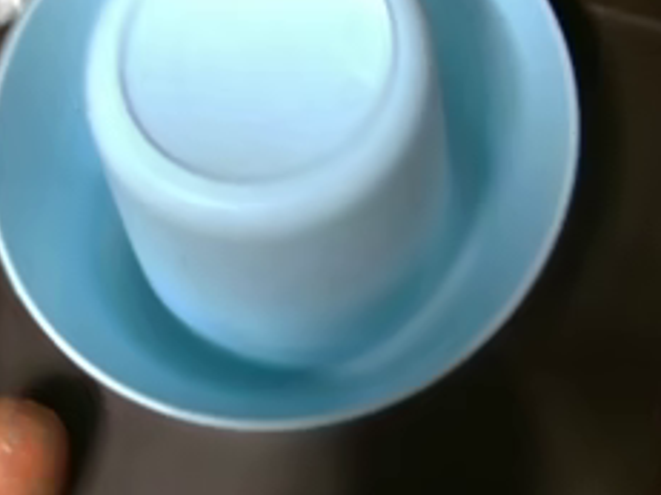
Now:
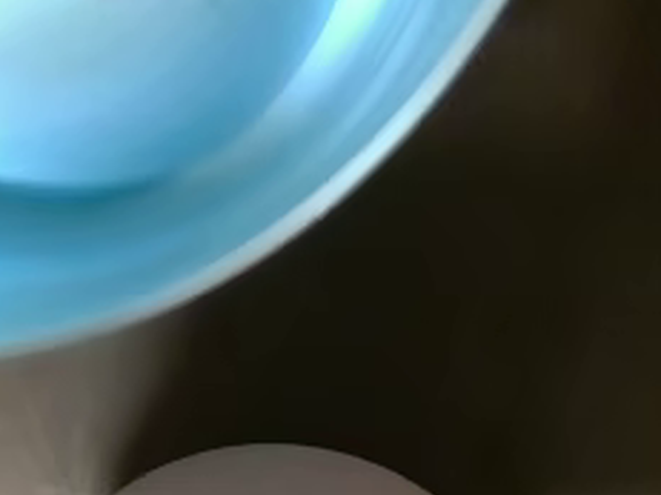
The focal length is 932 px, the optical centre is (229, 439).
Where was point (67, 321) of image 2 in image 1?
[287, 421]
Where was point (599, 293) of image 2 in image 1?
[549, 486]
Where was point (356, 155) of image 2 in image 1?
[431, 377]
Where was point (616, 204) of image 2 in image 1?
[566, 440]
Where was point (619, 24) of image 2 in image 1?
[580, 347]
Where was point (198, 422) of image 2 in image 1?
out of view
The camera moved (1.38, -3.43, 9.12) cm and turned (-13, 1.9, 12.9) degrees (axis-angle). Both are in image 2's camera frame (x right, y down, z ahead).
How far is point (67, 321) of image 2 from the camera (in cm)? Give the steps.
Match in image 1: (287, 421)
Lens distortion: small
Without the rotation = (287, 421) rotated by (13, -1.9, -12.9) degrees = (228, 197)
Disparity in x = 228 − 67 = 161 px
Pixels from centre = 228 − 229 = -1 px
Depth = (focal length × move right − pixels from centre × move ahead) ÷ disparity = (932 × 1.38 − (-1) × 9.12) ÷ 161 = (1286.16 − (-9.12)) ÷ 161 = 1295.28 ÷ 161 = 8.0 cm
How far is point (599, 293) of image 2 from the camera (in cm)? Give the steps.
Match in image 1: (549, 486)
Lens distortion: small
Without the rotation = (549, 486) rotated by (13, -1.9, -12.9) degrees = (500, 204)
Disparity in x = 500 − 599 = -99 px
Pixels from centre = 500 − 229 = 271 px
Depth = (focal length × move right − pixels from centre × move ahead) ÷ disparity = (932 × 1.38 − 271 × 9.12) ÷ (-99) = (1286.16 − 2471.52) ÷ (-99) = -1185.36 ÷ (-99) = 12.0 cm
